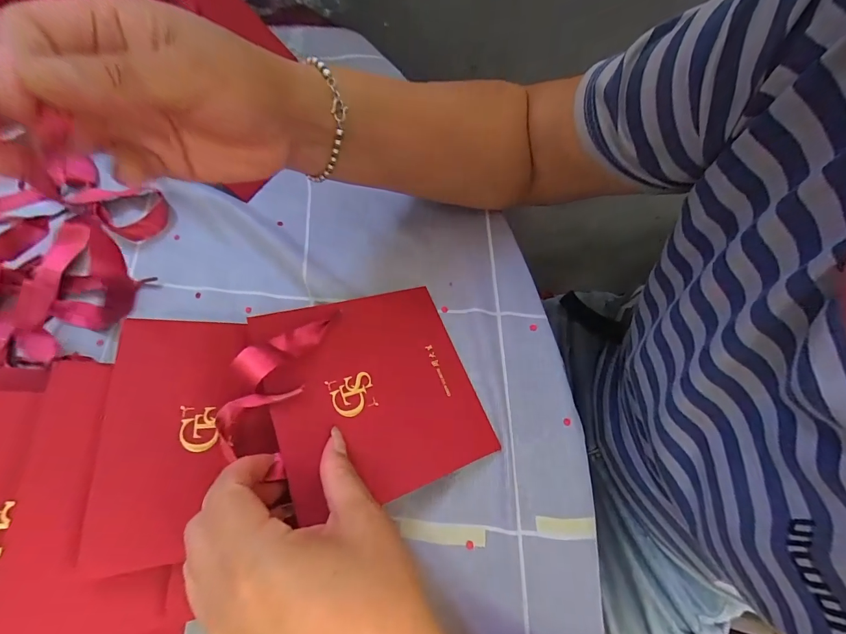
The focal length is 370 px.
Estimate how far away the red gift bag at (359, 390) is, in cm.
24.3
